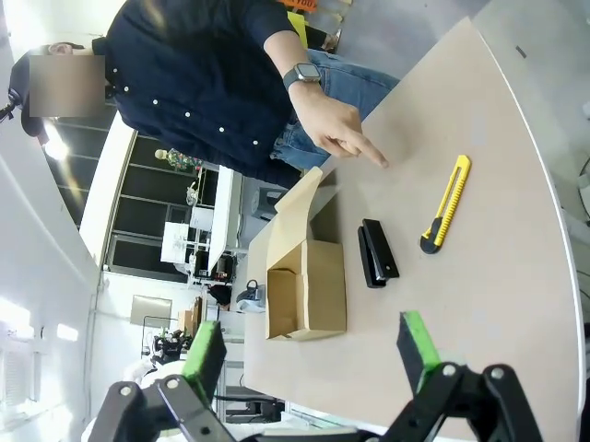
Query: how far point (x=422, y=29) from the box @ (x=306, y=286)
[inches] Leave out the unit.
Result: 74.1
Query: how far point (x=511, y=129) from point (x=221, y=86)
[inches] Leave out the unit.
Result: 24.4
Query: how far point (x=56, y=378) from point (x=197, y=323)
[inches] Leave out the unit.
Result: 106.2
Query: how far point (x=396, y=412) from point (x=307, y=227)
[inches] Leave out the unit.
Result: 15.5
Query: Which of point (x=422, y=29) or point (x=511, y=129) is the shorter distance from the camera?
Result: point (x=511, y=129)
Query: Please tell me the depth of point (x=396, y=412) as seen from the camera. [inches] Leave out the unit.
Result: 17.5
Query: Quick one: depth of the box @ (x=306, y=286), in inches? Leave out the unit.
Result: 24.8
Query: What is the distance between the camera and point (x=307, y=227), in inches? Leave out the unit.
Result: 26.7
